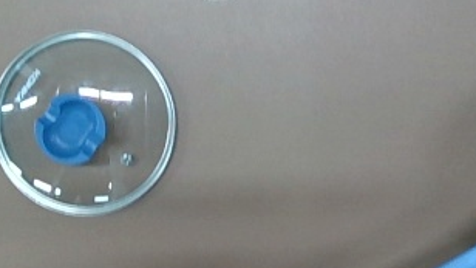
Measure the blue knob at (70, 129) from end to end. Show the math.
Physical span ≈ 5.9 cm
Opposite edges: (50, 156), (92, 102)
Span in the image = sqrt((92 - 50)^2 + (156 - 102)^2) = 68 px
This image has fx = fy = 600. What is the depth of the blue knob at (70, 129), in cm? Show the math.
Depth = focal length * physical span / span in the image = 600 * 5.9 / 68 = 52.1 cm
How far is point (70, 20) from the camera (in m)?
0.55
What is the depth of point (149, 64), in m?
0.56
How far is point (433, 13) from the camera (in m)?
0.56
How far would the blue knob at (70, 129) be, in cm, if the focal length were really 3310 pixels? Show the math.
Depth = focal length * physical span / span in the image = 3310 * 5.9 / 68 = 287.2 cm
